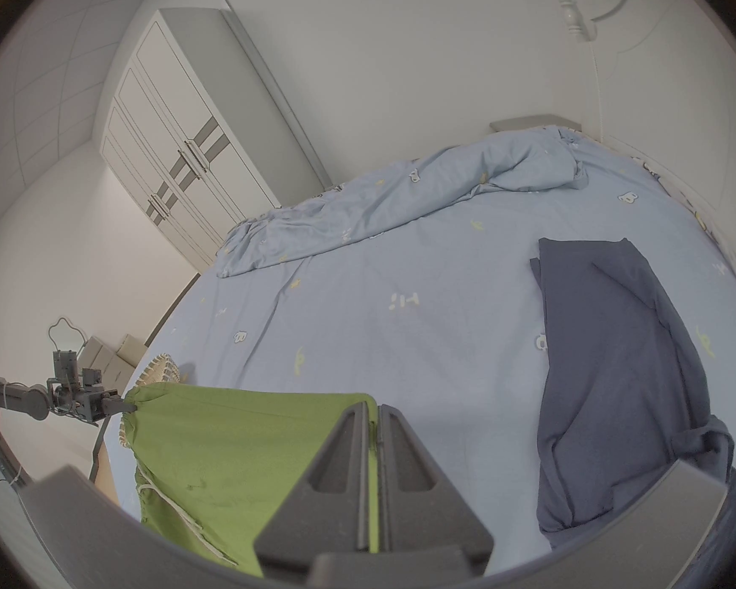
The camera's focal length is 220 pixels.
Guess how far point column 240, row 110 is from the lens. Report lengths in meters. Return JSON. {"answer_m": 0.880}
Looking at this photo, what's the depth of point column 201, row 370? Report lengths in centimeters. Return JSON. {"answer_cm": 45.3}
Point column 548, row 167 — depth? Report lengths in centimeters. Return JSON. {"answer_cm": 36.6}
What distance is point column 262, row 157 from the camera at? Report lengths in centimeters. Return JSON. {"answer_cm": 103.6}
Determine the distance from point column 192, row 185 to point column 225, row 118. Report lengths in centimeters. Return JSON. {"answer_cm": 58.3}
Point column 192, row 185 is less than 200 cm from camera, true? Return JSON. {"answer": true}
